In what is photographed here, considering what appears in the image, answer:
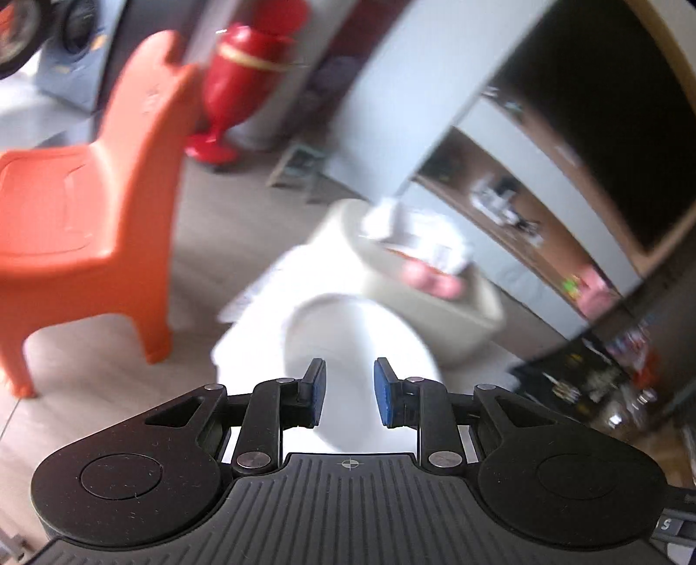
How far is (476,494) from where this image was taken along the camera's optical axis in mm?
49

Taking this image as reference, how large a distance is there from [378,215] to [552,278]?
6.395 ft

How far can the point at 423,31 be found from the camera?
1.01 meters

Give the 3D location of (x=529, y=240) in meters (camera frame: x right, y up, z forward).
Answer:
(1.176, 0.300, 1.880)

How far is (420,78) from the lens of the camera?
1.16 metres

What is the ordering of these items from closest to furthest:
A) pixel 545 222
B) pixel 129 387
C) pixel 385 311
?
pixel 385 311, pixel 129 387, pixel 545 222

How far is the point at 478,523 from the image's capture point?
0.135 feet

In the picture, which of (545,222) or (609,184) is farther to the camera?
(545,222)

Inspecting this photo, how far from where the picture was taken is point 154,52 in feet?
1.13

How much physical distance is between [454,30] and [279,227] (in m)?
1.09

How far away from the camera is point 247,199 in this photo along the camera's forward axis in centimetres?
109.5

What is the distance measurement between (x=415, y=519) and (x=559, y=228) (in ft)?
7.24

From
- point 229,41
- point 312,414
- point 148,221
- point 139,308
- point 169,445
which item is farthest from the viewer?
point 229,41

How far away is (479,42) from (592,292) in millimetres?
1726

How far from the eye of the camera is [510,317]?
1685mm

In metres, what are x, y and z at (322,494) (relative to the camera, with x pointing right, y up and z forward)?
(-0.005, -0.038, 0.051)

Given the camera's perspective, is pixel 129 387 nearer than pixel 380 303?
No

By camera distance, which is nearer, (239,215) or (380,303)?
(380,303)

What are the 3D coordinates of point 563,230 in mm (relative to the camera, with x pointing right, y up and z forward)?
(1372, 364, 1733)

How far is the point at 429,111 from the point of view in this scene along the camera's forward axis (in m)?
1.25

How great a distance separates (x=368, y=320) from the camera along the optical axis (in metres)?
0.29

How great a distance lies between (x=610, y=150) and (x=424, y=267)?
1861 millimetres

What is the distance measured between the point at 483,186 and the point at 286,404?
1943 mm
